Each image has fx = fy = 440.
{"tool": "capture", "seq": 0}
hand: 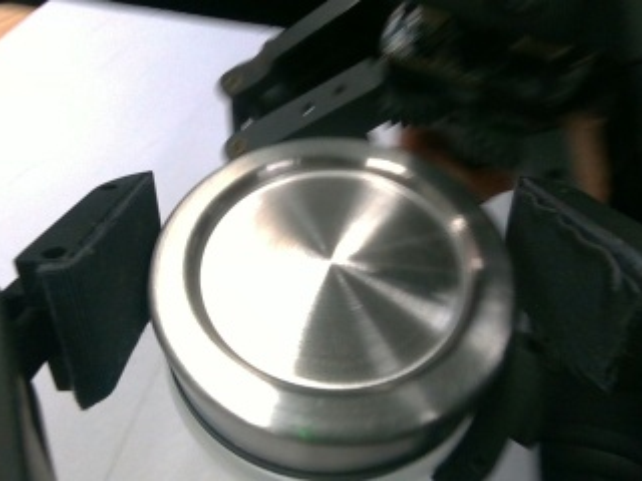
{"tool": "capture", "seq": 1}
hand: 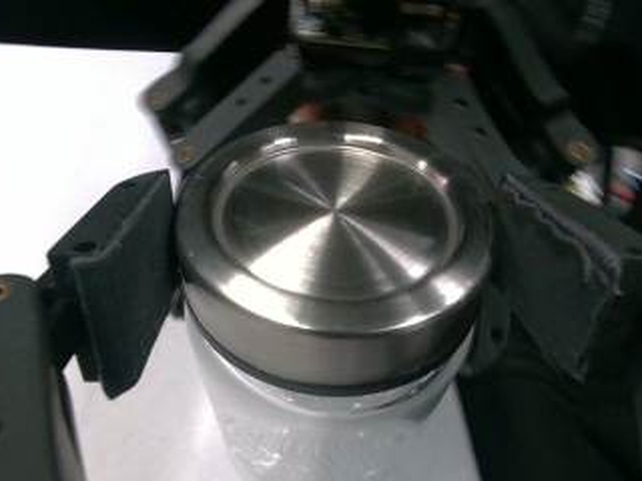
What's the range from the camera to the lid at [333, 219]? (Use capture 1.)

Around 0.094 m

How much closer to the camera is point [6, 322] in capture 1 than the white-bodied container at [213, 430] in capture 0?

0.023 m

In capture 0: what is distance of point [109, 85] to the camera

Around 0.403 m

